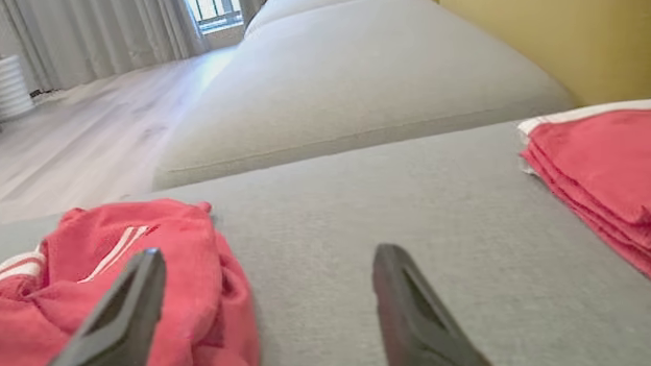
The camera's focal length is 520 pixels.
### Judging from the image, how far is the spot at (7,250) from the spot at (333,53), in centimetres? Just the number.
65.4

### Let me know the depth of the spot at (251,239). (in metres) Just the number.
0.343

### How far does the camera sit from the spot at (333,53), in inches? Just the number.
36.6

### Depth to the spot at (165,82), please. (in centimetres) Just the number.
307.5

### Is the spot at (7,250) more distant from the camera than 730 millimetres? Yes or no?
no

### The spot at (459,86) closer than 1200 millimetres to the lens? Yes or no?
yes

